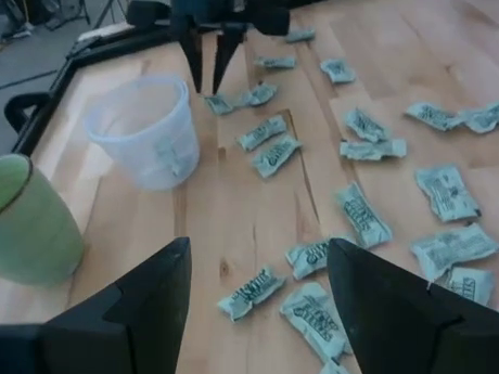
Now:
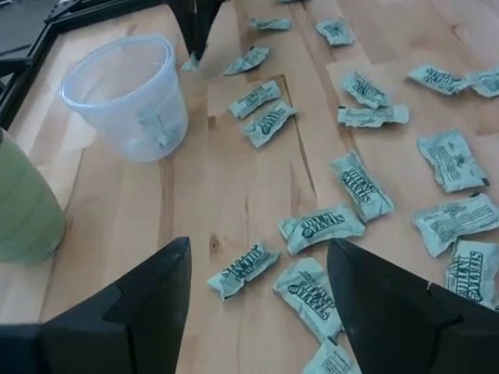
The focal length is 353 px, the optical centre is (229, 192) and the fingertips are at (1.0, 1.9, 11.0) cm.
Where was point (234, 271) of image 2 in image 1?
[243, 294]
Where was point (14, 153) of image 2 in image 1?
[42, 182]
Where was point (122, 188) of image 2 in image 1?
[137, 214]
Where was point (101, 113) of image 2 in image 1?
[119, 145]
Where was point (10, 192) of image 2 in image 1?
[37, 218]
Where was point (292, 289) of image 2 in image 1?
[297, 312]
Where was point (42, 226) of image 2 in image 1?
[63, 250]
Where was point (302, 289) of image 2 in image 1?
[306, 312]
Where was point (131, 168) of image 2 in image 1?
[146, 195]
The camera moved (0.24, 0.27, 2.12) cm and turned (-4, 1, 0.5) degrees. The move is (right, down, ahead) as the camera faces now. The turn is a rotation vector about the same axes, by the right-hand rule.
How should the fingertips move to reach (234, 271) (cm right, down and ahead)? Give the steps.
Match in image 1: (243, 294)
Lens distortion: small
Corrected for the turn = (243, 294) rotated by (4, -1, -0.5) degrees = (237, 268)
Disparity in x = 237 - 234 = 3 px, too small to triangulate
Depth by eye ≈ 24.1 cm
Right of the camera = (x - centre x) × depth / focal length = (234 - 229) × 24.1 / 353 = 0.3 cm
Down from the camera = (y - centre y) × depth / focal length = (271 - 192) × 24.1 / 353 = 5.4 cm
From the fingertips = (right, down, depth) - fingertips = (0.3, 5.4, 24.1) - (1.0, 1.9, 11.0) = (-0.7, 3.5, 13.1) cm
Would closing now pinch that exact spot? no
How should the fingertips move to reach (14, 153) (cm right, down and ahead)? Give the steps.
Match in image 1: (42, 182)
Lens distortion: small
Corrected for the turn = (42, 182) rotated by (4, -1, -0.5) degrees = (33, 159)
Disparity in x = 33 - 14 = 19 px
Pixels from centre = 33 - 229 = -196 px
Depth = (focal length × move right - pixels from centre × move ahead) / disparity = (353 × 0.24 - (-196) × 2.12) / 19 = (84.72 - (-415.52)) / 19 = 500.24 / 19 = 26.3 cm
Right of the camera = (x - centre x) × depth / focal length = (14 - 229) × 26.3 / 353 = -16.0 cm
Down from the camera = (y - centre y) × depth / focal length = (153 - 192) × 26.3 / 353 = -2.9 cm
From the fingertips = (right, down, depth) - fingertips = (-16.0, -2.9, 26.3) - (1.0, 1.9, 11.0) = (-17.0, -4.8, 15.3) cm
Would closing now pinch that exact spot? no
